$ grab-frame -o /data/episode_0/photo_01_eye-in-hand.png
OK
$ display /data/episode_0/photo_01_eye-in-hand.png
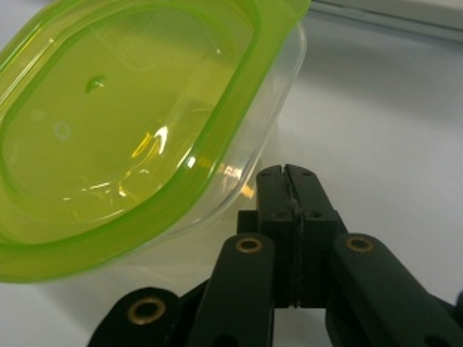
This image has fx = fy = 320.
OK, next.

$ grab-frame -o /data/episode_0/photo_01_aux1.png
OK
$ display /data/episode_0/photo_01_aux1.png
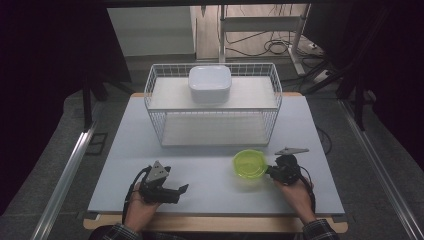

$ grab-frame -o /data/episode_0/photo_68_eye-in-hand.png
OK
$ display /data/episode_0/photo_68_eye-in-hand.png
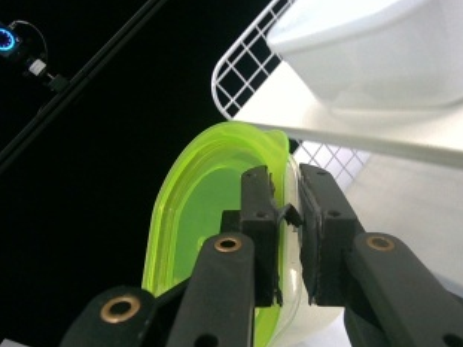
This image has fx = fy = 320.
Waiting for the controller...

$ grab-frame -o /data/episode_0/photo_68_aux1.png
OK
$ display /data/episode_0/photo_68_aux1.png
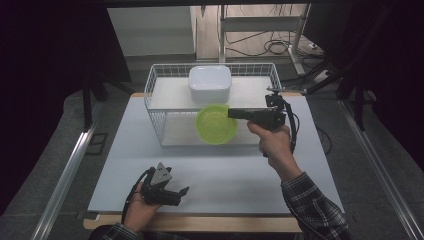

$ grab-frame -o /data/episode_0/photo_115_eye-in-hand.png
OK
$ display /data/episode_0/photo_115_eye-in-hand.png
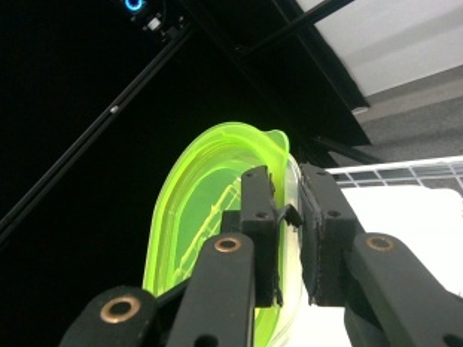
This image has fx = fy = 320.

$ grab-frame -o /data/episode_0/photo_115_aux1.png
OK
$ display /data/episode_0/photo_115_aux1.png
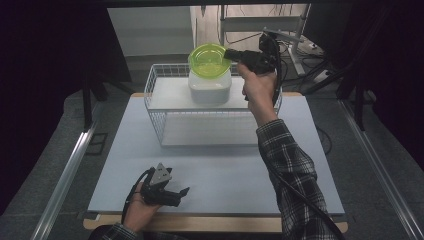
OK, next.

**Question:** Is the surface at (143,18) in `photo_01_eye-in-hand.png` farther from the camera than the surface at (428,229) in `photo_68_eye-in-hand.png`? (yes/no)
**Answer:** no

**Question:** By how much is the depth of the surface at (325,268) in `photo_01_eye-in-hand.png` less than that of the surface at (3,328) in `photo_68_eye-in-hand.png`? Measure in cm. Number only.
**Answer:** 99.8

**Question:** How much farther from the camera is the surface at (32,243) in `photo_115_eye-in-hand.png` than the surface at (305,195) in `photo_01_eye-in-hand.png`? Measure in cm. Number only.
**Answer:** 88.6

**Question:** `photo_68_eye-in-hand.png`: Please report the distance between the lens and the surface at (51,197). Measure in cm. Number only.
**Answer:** 104.5

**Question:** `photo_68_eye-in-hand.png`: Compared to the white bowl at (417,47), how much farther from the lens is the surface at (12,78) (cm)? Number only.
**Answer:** 81.6

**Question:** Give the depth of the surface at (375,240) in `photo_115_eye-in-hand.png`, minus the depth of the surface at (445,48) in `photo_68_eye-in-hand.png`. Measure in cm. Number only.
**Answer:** -5.4

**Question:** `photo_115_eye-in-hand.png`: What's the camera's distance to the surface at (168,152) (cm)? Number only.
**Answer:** 121.7

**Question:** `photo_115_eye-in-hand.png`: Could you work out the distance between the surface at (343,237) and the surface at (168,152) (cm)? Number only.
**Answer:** 117.3

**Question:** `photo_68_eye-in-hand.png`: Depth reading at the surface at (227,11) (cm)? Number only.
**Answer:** 113.5

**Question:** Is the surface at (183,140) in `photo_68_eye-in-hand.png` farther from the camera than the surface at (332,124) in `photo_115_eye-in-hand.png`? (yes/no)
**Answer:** no

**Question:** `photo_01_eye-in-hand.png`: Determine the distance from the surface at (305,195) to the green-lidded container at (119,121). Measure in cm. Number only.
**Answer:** 12.2

